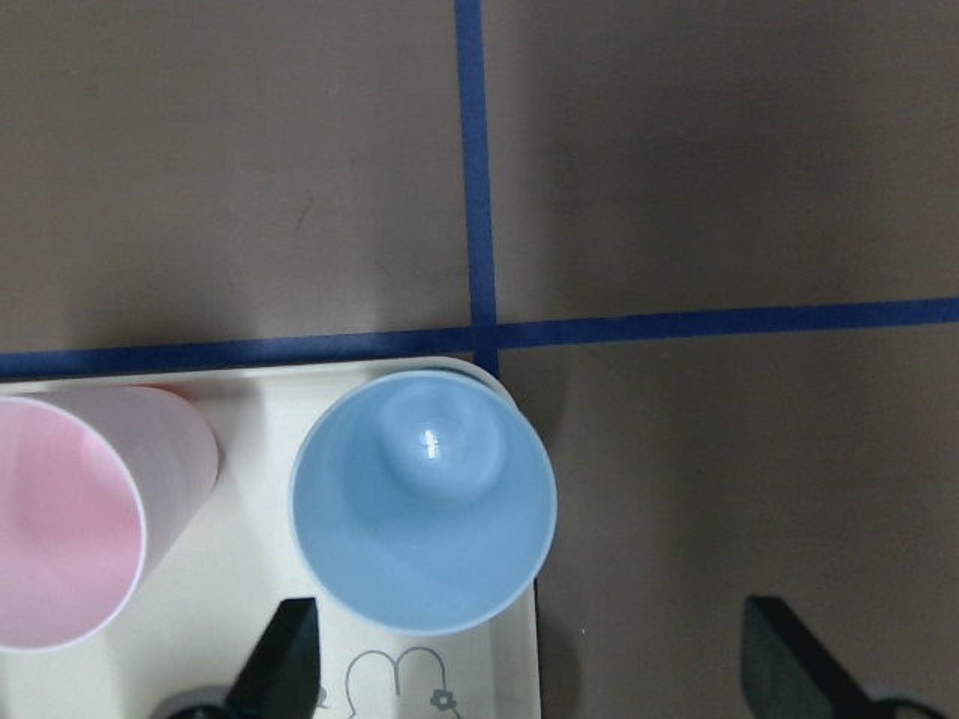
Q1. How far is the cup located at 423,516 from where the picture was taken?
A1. 27.2 centimetres

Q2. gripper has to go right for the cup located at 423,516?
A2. no

